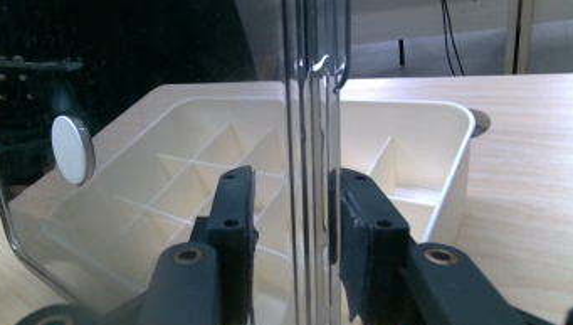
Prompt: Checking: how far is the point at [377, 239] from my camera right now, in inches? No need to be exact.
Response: 3

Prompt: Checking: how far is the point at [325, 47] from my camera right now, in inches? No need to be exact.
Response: 3

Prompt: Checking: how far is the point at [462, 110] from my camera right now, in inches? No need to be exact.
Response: 9

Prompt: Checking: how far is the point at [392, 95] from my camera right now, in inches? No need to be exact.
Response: 17

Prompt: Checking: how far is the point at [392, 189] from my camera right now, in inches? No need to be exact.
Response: 12

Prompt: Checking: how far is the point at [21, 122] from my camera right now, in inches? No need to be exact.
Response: 9

